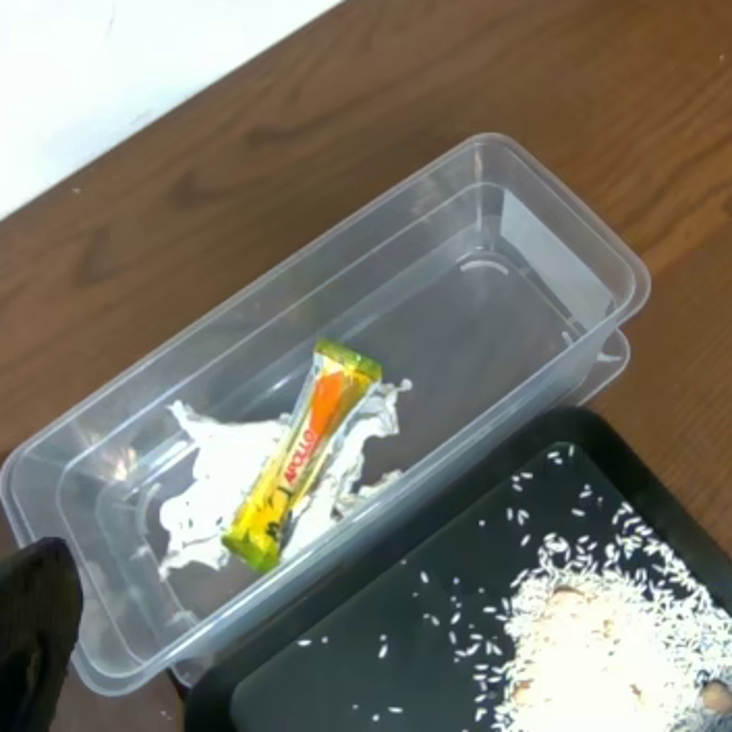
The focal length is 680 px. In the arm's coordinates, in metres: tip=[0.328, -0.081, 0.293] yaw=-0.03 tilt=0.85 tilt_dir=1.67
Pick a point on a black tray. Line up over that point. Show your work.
Black tray: pixel (280, 687)
Where the gripper would land: (487, 640)
Error right in the picture ≈ -0.114 m
Error up in the picture ≈ -0.024 m
Picture right, in the arm's axes = (cos(yaw), sin(yaw)) = (cos(-0.03), sin(-0.03)) = (1.000, -0.030)
Picture up, in the arm's axes = (-sin(yaw), cos(yaw)) = (0.030, 1.000)
Move = error right × picture right + error up × picture up = -0.114 × (1.000, -0.030) + (-0.024) × (0.030, 1.000) = (-0.115, -0.021) m
New position = tip + move = (0.328, -0.081) + (-0.115, -0.021) = (0.213, -0.102) m
Distance to move = √((-0.115)² + (-0.021)²) = 0.117 m
Lined up already (within 0.02 m)? 0.117 ≥ 0.02, so no
